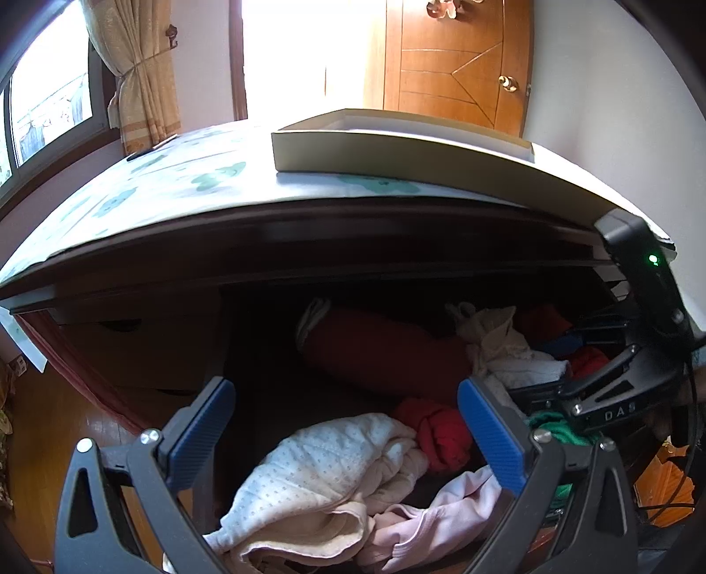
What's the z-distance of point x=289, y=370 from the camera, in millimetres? 223mm
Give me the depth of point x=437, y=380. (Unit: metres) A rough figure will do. 0.19m
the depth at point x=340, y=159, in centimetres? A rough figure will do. 15cm
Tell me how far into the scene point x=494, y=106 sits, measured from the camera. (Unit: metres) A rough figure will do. 0.70m
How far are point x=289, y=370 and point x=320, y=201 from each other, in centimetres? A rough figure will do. 15cm
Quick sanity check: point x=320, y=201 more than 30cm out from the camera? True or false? False
